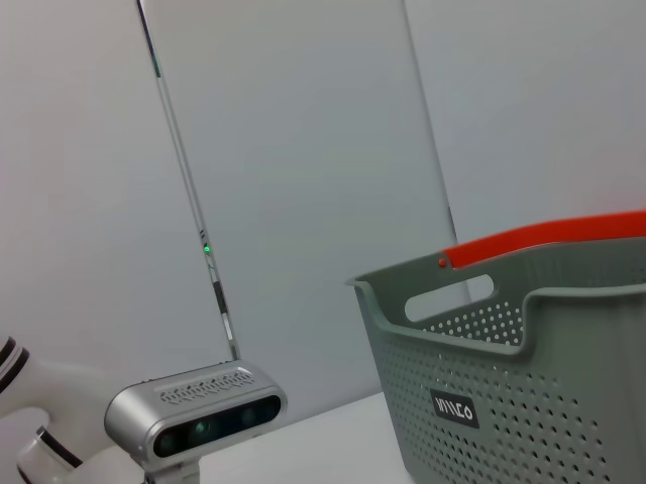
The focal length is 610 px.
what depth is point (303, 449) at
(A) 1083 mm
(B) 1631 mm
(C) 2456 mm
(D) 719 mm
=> D
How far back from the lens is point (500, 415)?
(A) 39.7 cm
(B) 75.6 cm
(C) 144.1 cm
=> A
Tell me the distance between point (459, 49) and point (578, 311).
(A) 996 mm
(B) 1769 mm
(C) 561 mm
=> C
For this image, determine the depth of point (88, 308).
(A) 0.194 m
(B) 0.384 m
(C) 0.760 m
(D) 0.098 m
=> C
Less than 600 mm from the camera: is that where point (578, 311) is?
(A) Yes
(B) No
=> A
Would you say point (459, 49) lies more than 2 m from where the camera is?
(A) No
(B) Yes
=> A
